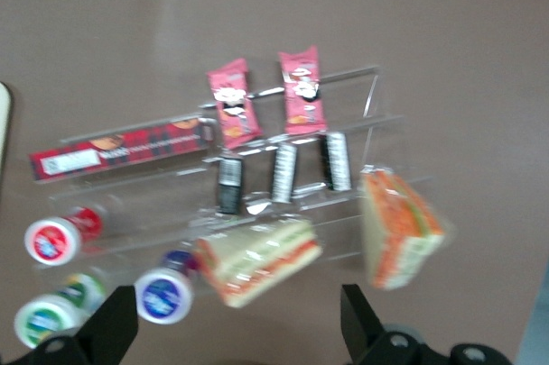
> Scanning this photo from bottom to top, which of the pink snack pack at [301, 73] or the sandwich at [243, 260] do you reach last?
the pink snack pack
> With a dark bar growing down from the image's top, would the pink snack pack stay uncovered longer than the sandwich?
no
> Should an alarm that triggers when the pink snack pack is right of the gripper in the camera view stay silent?
no
